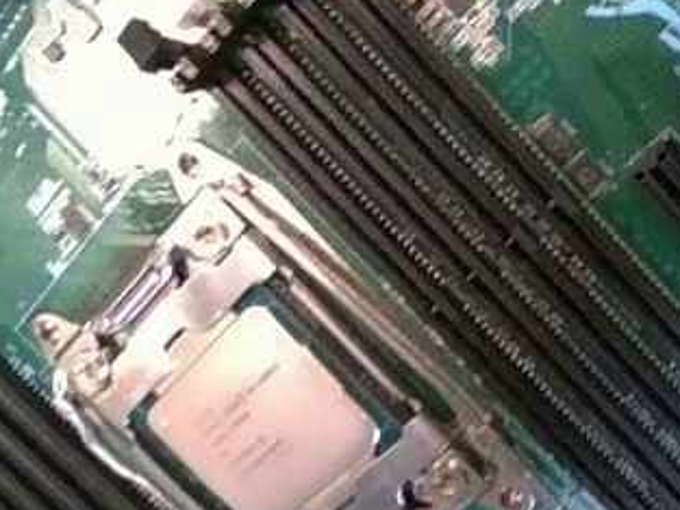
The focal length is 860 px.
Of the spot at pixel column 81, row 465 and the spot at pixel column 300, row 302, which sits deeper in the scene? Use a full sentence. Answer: For the spot at pixel column 81, row 465 versus the spot at pixel column 300, row 302, the deeper object is the spot at pixel column 81, row 465.
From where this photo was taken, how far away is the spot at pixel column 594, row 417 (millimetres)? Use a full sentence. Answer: Seen from the camera, the spot at pixel column 594, row 417 lies at a depth of 159 mm.
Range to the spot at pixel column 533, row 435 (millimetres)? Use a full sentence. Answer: The spot at pixel column 533, row 435 is at a depth of 166 mm.
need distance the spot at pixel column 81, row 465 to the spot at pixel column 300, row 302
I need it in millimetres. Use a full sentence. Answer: The direct distance between the spot at pixel column 81, row 465 and the spot at pixel column 300, row 302 works out to 77 mm.
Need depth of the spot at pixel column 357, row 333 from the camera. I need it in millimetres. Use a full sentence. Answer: In camera coordinates, the spot at pixel column 357, row 333 has a depth of 173 mm.
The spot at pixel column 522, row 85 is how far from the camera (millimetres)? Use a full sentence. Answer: The picture puts the spot at pixel column 522, row 85 at a depth of 152 mm.
